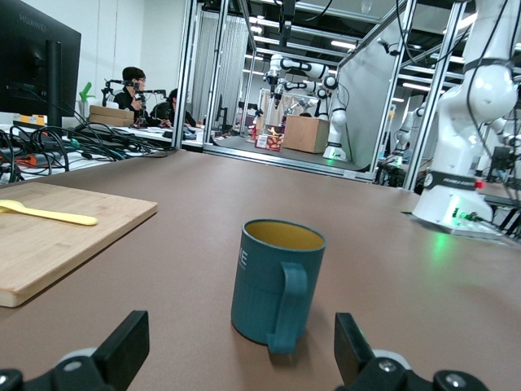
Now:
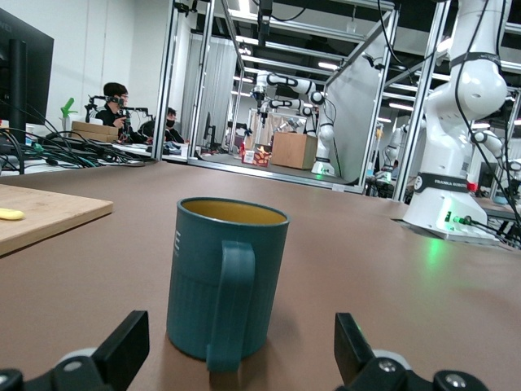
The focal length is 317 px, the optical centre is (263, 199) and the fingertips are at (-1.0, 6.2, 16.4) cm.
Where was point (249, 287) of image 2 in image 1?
[303, 298]
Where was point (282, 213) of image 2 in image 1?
[319, 234]
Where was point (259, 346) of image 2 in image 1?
[301, 334]
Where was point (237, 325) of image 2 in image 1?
[293, 322]
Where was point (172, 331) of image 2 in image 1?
[237, 322]
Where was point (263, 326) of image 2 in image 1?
[304, 319]
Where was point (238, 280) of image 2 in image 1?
[296, 293]
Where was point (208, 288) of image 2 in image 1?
[269, 295]
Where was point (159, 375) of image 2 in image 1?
[235, 356]
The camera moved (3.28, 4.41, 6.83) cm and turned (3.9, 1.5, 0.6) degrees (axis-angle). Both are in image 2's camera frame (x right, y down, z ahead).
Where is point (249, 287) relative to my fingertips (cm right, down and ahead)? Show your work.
Same point in image 1: (303, 298)
Lens distortion: small
Corrected for the turn = (303, 298) rotated by (-3.9, -1.5, -0.6) degrees = (297, 321)
Parallax in x = 297 - 249 = 48 px
Pixels from centre = 297 - 263 = 34 px
Depth = (focal length · move right - pixels from centre · move ahead) / parallax = (317 · 3.28 - 34 · 6.83) / 48 = (1039.76 - 232.22) / 48 = 807.54 / 48 = 16.8 cm
Right of the camera = (x - centre x) · depth / focal length = (249 - 263) · 16.8 / 317 = -0.7 cm
Down from the camera = (y - centre y) · depth / focal length = (287 - 199) · 16.8 / 317 = 4.7 cm
Offset = (right, down, depth) - fingertips = (-0.7, 4.7, 16.8) - (-1.0, 6.2, 16.4) = (0.3, -1.5, 0.4) cm
Would closing now pinch that exact spot? maybe
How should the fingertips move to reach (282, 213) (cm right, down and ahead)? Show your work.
Same point in image 1: (319, 234)
Lens distortion: small
Corrected for the turn = (319, 234) rotated by (-3.9, -1.5, -0.6) degrees = (311, 255)
Parallax in y = 255 - 213 = 42 px
Pixels from centre = 255 - 199 = 56 px
Depth = (focal length · move down - pixels from centre · move ahead) / parallax = (317 · 4.41 - 56 · 6.83) / 42 = (1397.97 - 382.48) / 42 = 1015.49 / 42 = 24.2 cm
Right of the camera = (x - centre x) · depth / focal length = (282 - 263) · 24.2 / 317 = 1.5 cm
Down from the camera = (y - centre y) · depth / focal length = (213 - 199) · 24.2 / 317 = 1.1 cm
Offset = (right, down, depth) - fingertips = (1.5, 1.1, 24.2) - (-1.0, 6.2, 16.4) = (2.5, -5.1, 7.8) cm
Would closing now pinch that exact spot? no
